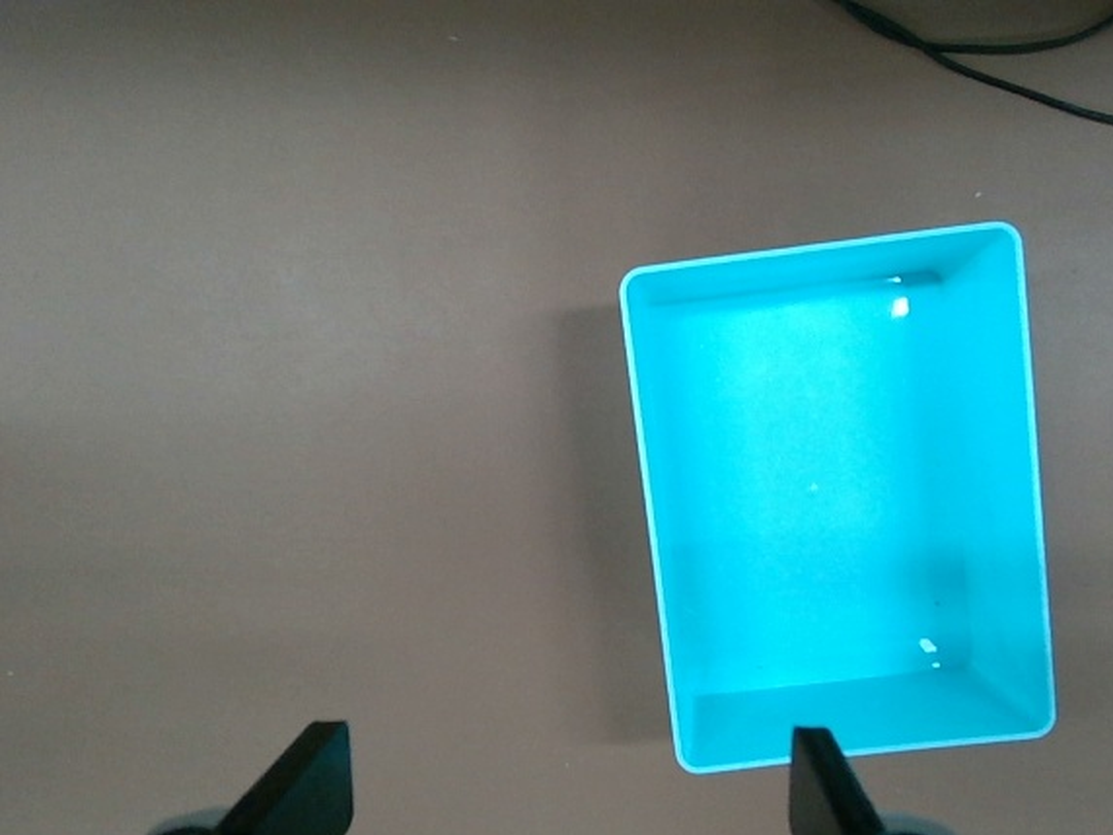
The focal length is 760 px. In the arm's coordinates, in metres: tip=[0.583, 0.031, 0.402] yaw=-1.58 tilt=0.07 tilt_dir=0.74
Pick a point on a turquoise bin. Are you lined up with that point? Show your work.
Turquoise bin: pixel (658, 522)
Going straight down, the gripper lands at: (634, 515)
Offset right in the image ≈ 0.018 m
Offset up in the image ≈ 0.004 m
Image right, in the arm's axes = (cos(yaw), sin(yaw)) = (cos(-1.58), sin(-1.58)) = (-0.009, -1.000)
Image up, in the arm's axes = (-sin(yaw), cos(yaw)) = (1.000, -0.009)
Move = offset right × image right + offset up × image up = 0.018 × (-0.009, -1.000) + 0.004 × (1.000, -0.009) = (0.004, -0.018) m
New position = tip + move = (0.583, 0.031) + (0.004, -0.018) = (0.587, 0.013) m
Distance to move = √(0.004² + (-0.018)²) = 0.018 m
Lined up (within 0.02 m)? 0.018 < 0.02, so yes
